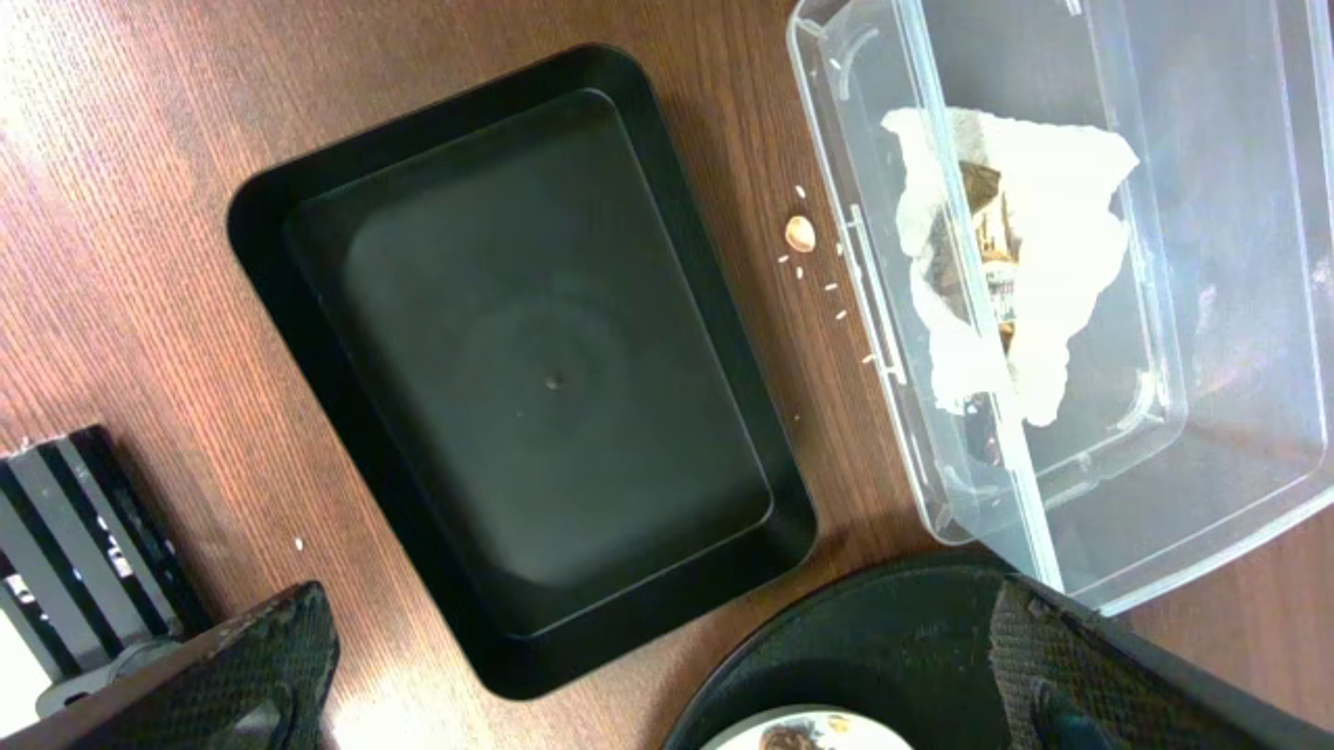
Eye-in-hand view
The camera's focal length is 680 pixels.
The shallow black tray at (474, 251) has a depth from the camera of 32.9 centimeters.
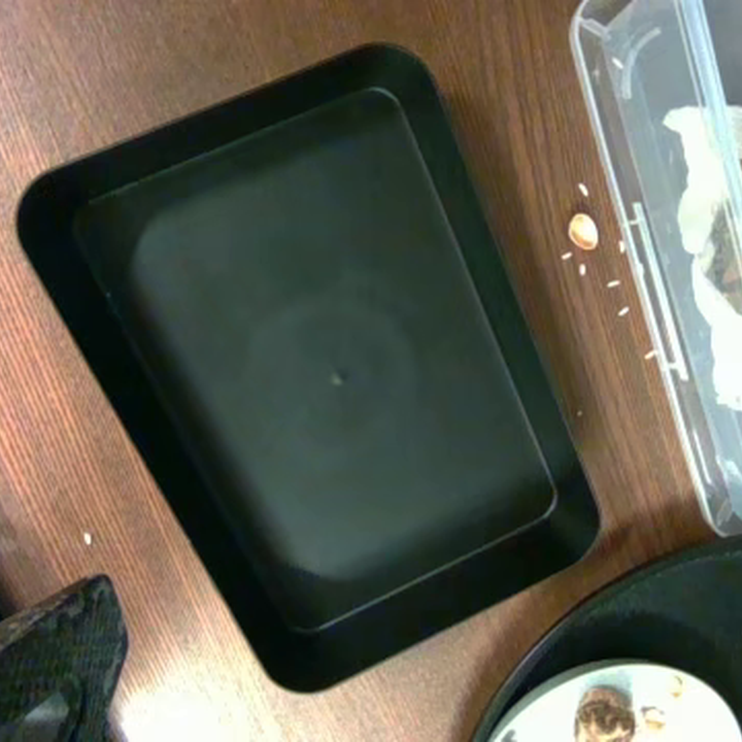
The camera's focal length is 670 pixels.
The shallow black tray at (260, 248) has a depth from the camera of 32.9 centimeters.
